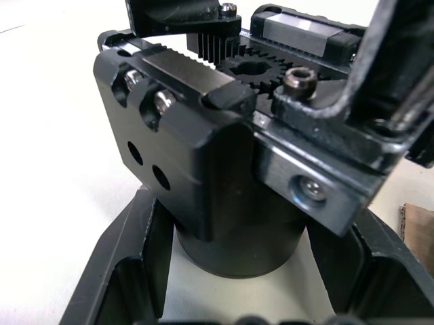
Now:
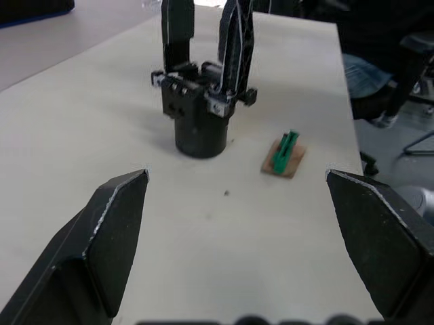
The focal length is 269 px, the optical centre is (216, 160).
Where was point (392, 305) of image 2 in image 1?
on the gripper
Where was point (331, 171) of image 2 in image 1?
on the gripper
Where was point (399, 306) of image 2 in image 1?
on the gripper
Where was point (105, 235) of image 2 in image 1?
on the gripper
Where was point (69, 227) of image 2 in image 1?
on the gripper
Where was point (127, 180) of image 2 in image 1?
on the gripper
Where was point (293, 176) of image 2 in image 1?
out of view
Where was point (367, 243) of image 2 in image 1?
on the gripper
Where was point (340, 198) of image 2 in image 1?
on the gripper
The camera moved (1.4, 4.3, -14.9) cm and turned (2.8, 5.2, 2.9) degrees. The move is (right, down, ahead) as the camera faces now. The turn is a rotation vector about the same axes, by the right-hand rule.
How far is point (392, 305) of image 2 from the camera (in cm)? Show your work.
Same point in image 1: it moves with the camera, so can't triangulate
Estimated depth: about 6.7 cm
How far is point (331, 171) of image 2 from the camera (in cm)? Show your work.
Same point in image 1: it moves with the camera, so can't triangulate
Estimated depth: about 10.1 cm
